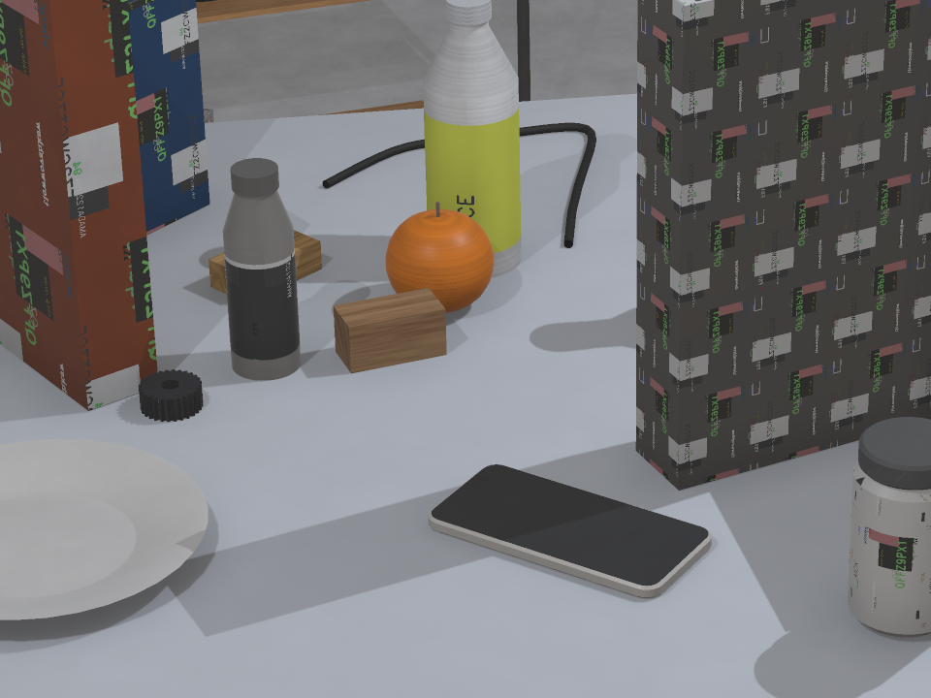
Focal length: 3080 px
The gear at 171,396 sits 1.93 m from the camera.
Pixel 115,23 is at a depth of 1.84 m.
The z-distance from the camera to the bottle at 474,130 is 2.04 m.
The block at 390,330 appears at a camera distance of 1.97 m.
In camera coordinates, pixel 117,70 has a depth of 1.86 m.
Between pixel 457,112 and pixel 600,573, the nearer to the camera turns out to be pixel 600,573.
